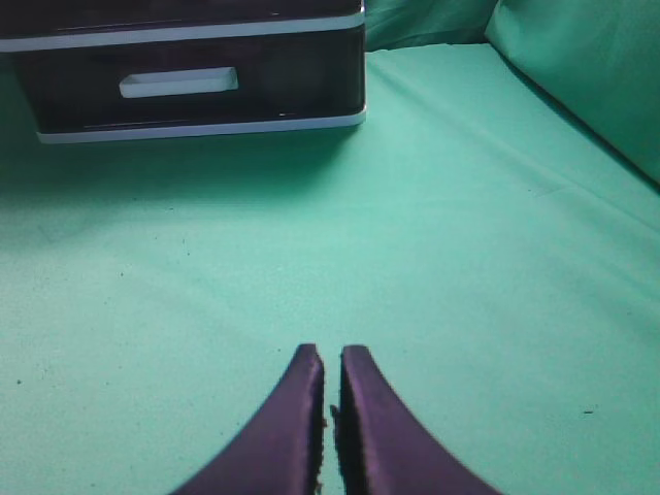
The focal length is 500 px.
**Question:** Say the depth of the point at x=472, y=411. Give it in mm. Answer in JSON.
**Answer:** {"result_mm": 253}

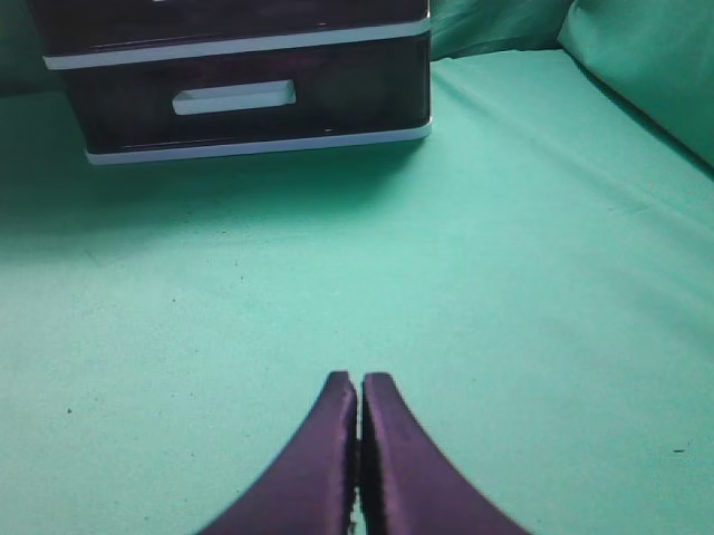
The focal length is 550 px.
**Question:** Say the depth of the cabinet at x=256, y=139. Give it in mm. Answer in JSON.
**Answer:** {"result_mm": 498}

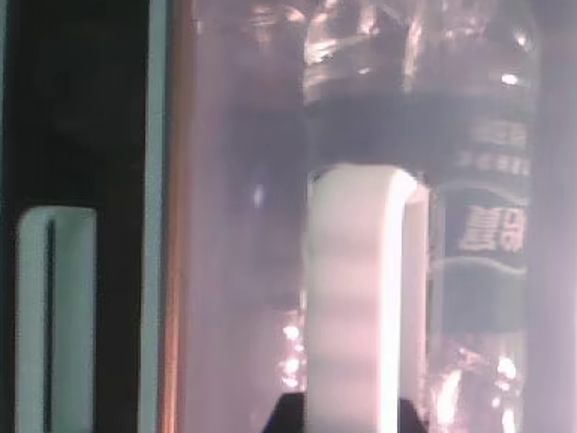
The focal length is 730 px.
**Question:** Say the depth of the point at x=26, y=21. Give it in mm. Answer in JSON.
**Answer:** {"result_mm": 384}

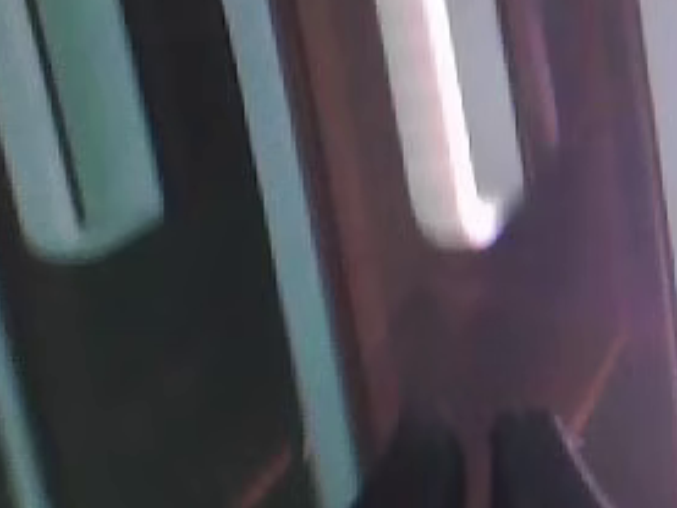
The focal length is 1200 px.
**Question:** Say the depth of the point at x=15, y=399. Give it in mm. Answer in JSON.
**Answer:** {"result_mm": 329}

